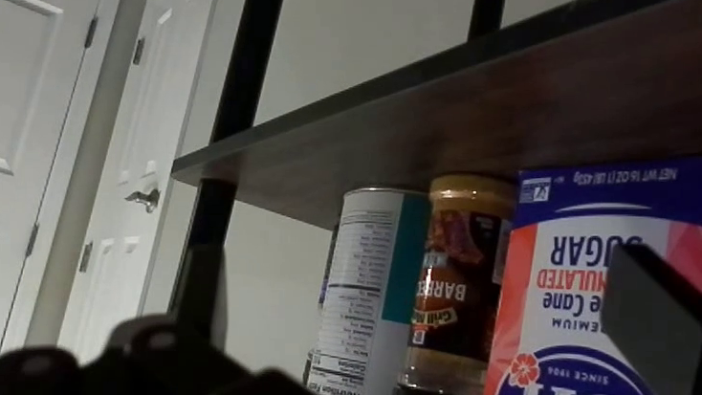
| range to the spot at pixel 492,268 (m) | 0.36 |
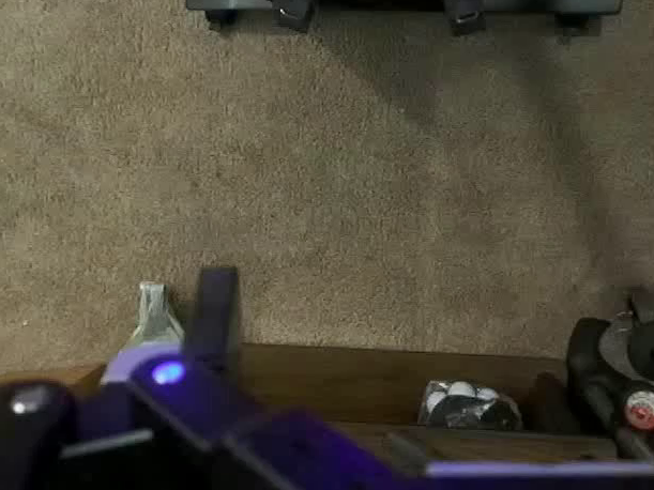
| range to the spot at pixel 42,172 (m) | 1.40 |
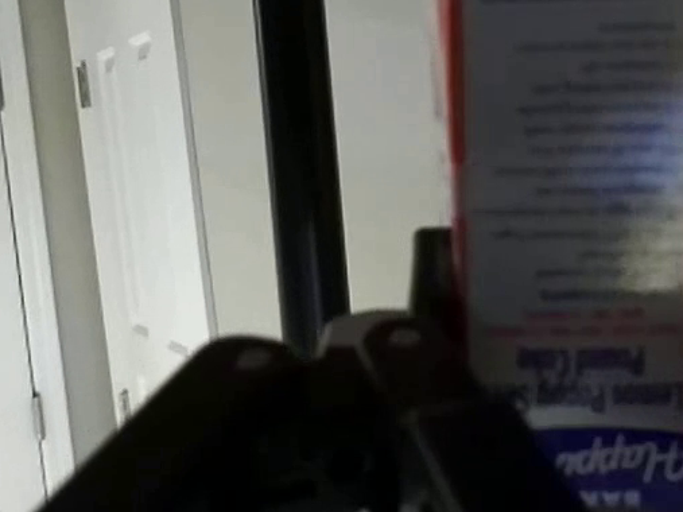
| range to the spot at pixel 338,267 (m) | 0.40 |
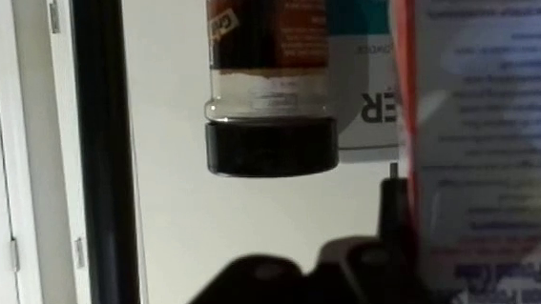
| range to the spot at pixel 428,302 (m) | 0.10 |
